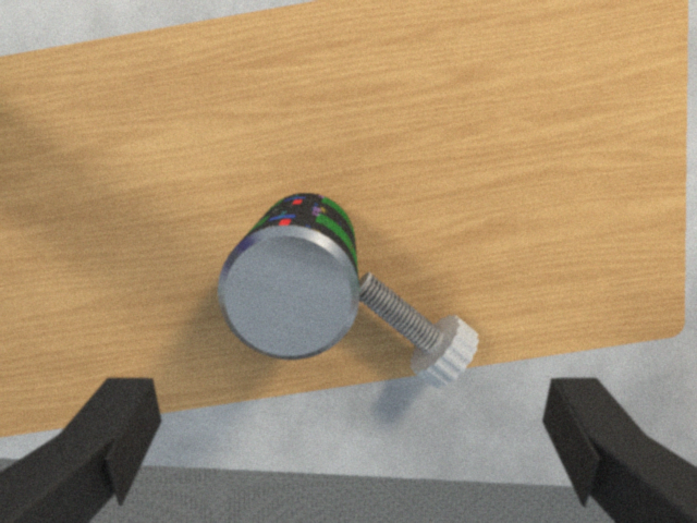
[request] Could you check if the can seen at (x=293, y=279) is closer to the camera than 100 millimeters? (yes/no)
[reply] No
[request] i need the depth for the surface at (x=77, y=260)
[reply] 353 millimeters
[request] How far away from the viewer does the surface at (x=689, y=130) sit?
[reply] 333 millimeters
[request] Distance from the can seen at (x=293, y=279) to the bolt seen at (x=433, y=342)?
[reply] 141 millimeters
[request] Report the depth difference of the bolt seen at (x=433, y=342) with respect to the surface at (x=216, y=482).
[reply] -1159 millimeters
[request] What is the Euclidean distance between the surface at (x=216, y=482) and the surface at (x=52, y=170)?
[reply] 1371 millimeters
